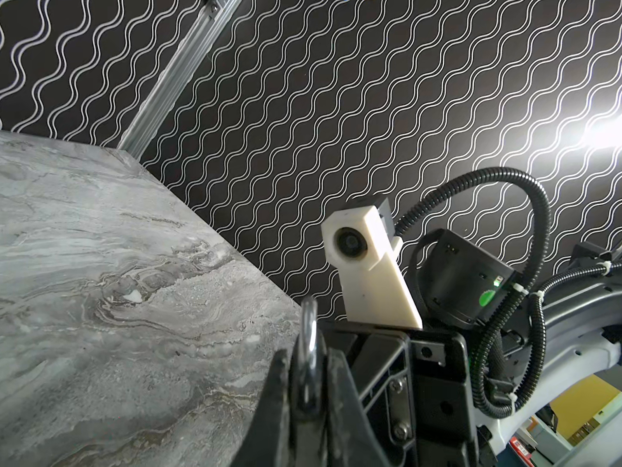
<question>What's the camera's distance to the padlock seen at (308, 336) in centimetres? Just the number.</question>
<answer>8.2</answer>
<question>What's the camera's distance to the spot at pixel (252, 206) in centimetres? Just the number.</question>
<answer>64.9</answer>
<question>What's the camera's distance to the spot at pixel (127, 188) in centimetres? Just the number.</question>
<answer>49.2</answer>
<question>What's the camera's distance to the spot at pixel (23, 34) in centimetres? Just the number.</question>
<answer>35.4</answer>
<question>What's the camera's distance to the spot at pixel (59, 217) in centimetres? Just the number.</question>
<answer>33.5</answer>
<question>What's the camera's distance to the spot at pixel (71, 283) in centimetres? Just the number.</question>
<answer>28.3</answer>
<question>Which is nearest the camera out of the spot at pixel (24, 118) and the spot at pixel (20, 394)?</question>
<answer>spot at pixel (20, 394)</answer>
